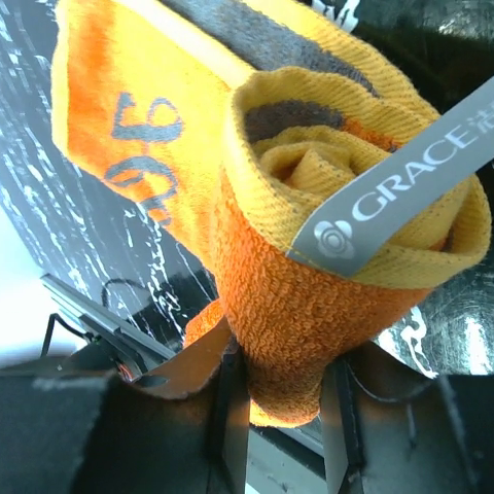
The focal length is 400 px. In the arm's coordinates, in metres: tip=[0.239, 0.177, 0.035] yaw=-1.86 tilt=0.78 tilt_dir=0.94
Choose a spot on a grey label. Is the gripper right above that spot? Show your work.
Grey label: at (343, 234)
Going straight down, the gripper lands at: (328, 270)
Gap right in the picture ≈ 0.041 m
Gap up in the picture ≈ 0.062 m
Picture right, in the arm's axes = (cos(yaw), sin(yaw)) = (cos(-1.86), sin(-1.86)) = (-0.285, -0.958)
Picture up, in the arm's axes = (-sin(yaw), cos(yaw)) = (0.958, -0.285)
Move = gap right × picture right + gap up × picture up = 0.041 × (-0.285, -0.958) + 0.062 × (0.958, -0.285) = (0.048, -0.057) m
Target = tip + move = (0.239, 0.177) + (0.048, -0.057) = (0.287, 0.120) m
Distance to move = √(0.048² + (-0.057)²) = 0.075 m
Lined up (within 0.02 m)? 0.075 ≥ 0.02, so no
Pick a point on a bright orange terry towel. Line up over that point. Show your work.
Bright orange terry towel: at (210, 159)
Going straight down, the gripper lands at: (328, 270)
Gap right in the picture ≈ -0.057 m
Gap up in the picture ≈ 0.035 m
Picture right, in the arm's axes = (cos(yaw), sin(yaw)) = (cos(-1.86), sin(-1.86)) = (-0.285, -0.958)
Picture up, in the arm's axes = (-sin(yaw), cos(yaw)) = (0.958, -0.285)
Move = gap right × picture right + gap up × picture up = -0.057 × (-0.285, -0.958) + 0.035 × (0.958, -0.285) = (0.050, 0.045) m
Target = tip + move = (0.239, 0.177) + (0.050, 0.045) = (0.289, 0.222) m
Distance to move = √(0.050² + 0.045²) = 0.067 m
Lined up before moving (within 0.02 m)? 0.067 ≥ 0.02, so no
